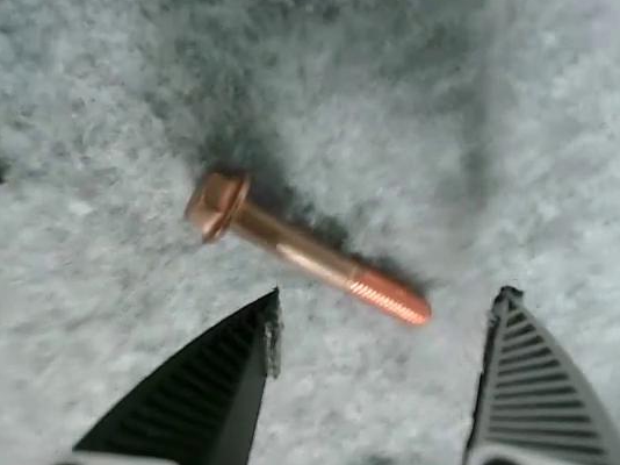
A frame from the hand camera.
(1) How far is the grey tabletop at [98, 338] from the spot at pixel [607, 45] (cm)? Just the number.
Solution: 16.0
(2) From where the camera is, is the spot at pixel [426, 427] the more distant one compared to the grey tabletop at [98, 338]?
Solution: Yes
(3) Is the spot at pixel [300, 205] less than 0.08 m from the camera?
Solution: No
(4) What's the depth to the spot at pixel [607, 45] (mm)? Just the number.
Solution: 142
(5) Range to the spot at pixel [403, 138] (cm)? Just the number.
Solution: 14.1
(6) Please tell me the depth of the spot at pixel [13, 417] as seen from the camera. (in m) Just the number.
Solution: 0.151
